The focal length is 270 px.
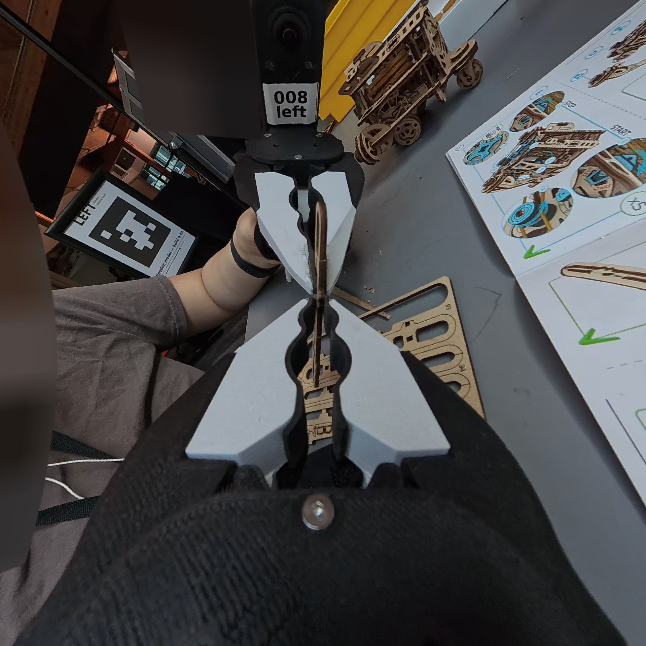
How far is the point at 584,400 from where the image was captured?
0.339ft

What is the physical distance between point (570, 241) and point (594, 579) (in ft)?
0.430

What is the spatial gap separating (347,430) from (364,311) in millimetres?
156

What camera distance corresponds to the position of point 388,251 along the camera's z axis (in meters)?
0.233

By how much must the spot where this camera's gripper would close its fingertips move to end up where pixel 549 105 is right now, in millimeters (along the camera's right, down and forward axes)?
(148, -127, 21)

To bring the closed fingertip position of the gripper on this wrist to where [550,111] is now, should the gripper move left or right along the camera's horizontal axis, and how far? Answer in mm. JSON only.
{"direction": "right", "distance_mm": 145}

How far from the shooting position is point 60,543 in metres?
0.222

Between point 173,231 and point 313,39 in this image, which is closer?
point 313,39

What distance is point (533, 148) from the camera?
0.166 meters

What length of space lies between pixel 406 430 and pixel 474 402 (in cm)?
7.7

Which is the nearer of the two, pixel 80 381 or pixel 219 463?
pixel 219 463

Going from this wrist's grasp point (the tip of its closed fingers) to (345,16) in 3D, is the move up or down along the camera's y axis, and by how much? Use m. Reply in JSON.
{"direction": "up", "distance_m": 0.450}

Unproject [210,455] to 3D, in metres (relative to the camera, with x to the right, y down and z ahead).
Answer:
(-0.026, 0.031, 0.064)

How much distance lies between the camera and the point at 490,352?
0.446 feet

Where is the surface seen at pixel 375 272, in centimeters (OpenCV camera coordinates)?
(4.5, -4.4, 23.3)

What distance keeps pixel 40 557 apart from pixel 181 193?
4.650 feet

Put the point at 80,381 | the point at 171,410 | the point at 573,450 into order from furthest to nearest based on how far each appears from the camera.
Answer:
the point at 80,381 > the point at 573,450 > the point at 171,410

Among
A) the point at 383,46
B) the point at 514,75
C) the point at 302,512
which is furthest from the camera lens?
the point at 383,46

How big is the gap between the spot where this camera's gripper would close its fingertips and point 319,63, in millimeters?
160

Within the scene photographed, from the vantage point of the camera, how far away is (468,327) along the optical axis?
15.1cm

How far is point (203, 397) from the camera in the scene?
78mm

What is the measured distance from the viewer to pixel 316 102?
0.664ft

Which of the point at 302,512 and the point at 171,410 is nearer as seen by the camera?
the point at 302,512

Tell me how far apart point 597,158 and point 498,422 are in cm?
13.7

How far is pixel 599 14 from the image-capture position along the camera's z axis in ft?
0.600

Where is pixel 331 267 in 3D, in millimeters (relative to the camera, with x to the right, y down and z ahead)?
(4, -30, 147)

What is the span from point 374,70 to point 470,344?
0.267 meters
